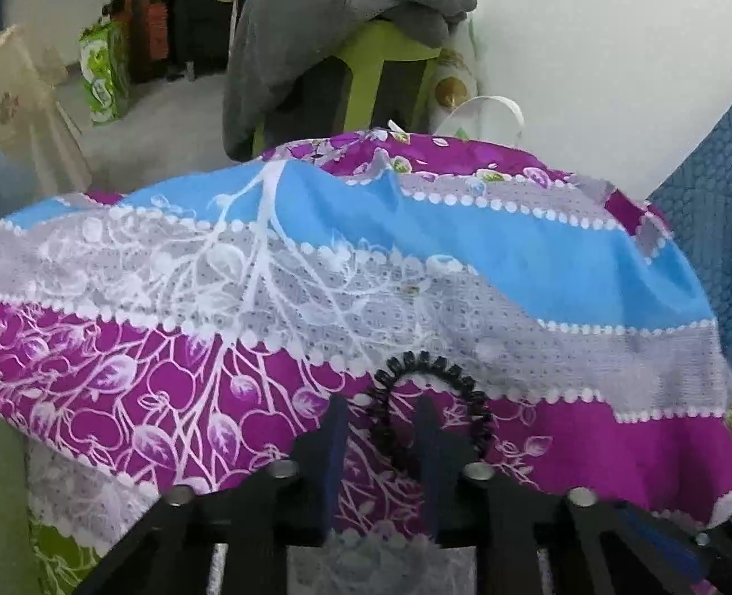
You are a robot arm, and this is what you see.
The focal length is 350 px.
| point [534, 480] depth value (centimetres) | 12 |
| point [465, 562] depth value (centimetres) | 10 |
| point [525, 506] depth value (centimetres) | 6 |
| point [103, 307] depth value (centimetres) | 12 |
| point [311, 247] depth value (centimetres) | 16 |
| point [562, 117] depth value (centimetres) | 40 |
